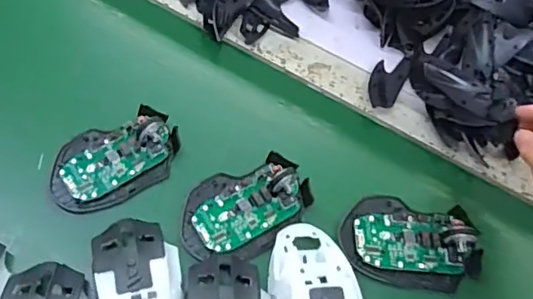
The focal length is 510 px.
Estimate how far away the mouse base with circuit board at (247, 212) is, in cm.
43.4
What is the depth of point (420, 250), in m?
0.41
